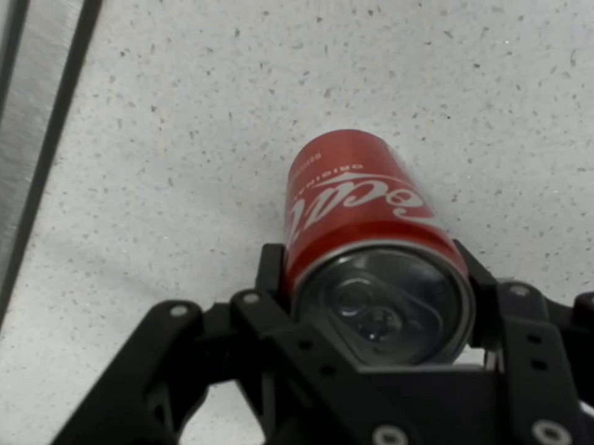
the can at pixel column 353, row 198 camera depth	0.146 metres
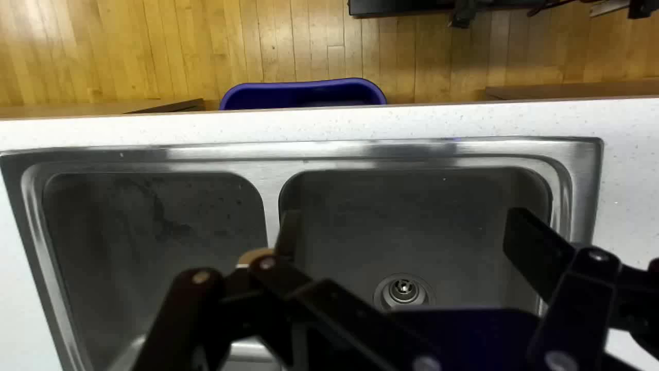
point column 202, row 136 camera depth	0.519 metres
